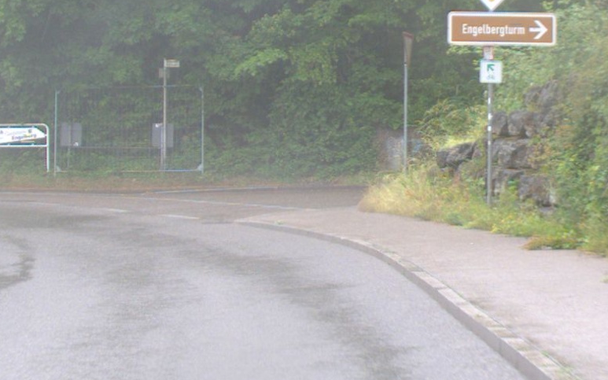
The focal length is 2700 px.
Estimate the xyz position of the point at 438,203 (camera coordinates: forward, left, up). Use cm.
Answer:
(4070, -204, -20)

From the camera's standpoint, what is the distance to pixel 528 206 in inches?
1447

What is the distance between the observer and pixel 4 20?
187ft

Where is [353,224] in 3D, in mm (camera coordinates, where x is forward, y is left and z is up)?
(38707, -710, -497)

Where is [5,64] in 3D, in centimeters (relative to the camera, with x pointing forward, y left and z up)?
(5867, 650, 270)

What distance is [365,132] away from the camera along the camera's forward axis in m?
56.1

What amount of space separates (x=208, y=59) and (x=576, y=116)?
22.2 meters

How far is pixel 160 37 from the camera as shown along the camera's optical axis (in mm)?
56644

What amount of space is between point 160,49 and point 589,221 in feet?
86.5

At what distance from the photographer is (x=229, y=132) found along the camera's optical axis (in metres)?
57.1

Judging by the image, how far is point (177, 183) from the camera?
56639 millimetres

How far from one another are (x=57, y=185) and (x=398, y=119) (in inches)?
296

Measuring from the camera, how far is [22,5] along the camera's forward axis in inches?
2229

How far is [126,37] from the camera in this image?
189 ft

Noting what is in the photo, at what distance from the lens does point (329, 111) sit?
56.2m
